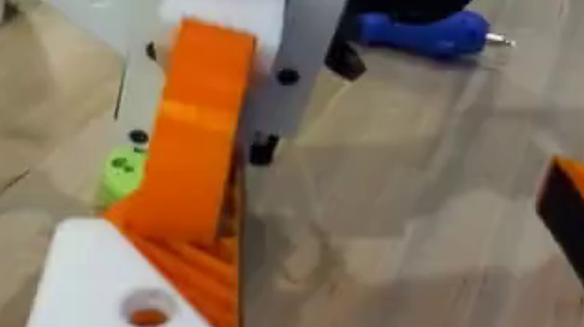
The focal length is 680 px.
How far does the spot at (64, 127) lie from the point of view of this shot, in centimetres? 47.1 cm
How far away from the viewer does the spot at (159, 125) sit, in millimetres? 151 mm
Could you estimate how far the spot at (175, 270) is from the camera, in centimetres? 14.3 cm
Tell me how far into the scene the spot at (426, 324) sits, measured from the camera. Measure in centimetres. 36.8 cm
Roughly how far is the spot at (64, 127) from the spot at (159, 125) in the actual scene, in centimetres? 34.7 cm
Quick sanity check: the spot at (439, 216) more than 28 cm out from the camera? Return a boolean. true
